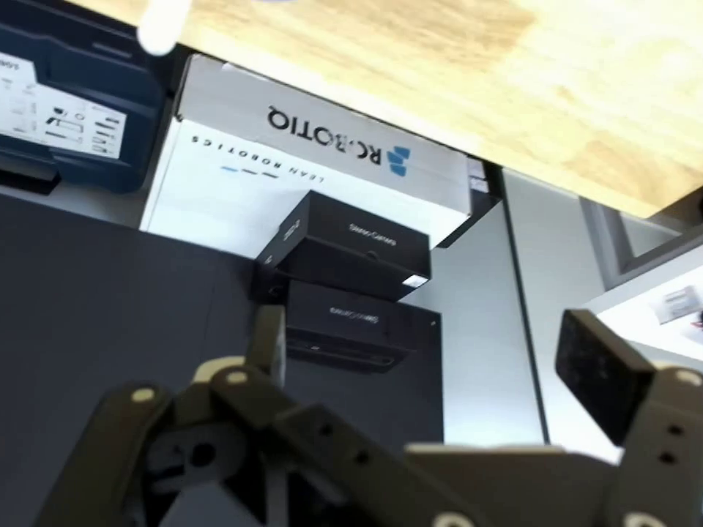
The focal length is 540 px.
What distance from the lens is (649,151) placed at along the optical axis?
0.47m

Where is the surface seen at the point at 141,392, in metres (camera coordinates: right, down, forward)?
(-0.042, 0.026, 0.106)

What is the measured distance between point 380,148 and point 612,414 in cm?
62.4

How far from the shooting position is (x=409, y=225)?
2.553ft

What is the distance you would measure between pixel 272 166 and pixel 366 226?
153 mm

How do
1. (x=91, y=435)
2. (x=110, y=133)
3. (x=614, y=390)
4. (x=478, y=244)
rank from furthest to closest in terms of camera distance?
(x=478, y=244)
(x=110, y=133)
(x=614, y=390)
(x=91, y=435)

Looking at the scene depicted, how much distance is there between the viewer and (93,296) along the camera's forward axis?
2.382 ft

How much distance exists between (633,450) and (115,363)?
723 millimetres

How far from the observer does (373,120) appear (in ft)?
2.44

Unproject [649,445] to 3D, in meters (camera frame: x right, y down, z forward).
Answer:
(0.049, 0.030, 0.091)

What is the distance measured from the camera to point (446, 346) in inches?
40.80

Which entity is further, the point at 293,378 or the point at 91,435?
the point at 293,378

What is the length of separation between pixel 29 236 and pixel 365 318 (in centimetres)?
48.3

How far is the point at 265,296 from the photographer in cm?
81.4

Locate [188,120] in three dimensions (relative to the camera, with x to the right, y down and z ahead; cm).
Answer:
(-18.7, -16.5, 60.9)

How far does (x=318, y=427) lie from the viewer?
0.09 meters

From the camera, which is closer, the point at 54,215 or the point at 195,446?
the point at 195,446

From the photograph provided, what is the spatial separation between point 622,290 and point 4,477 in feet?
2.43

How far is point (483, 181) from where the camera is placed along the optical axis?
908mm

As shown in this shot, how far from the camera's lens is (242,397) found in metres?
0.11

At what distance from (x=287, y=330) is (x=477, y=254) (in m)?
0.60

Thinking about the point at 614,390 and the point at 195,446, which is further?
the point at 614,390

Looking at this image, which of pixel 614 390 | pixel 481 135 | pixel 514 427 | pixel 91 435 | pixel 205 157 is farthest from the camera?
pixel 514 427
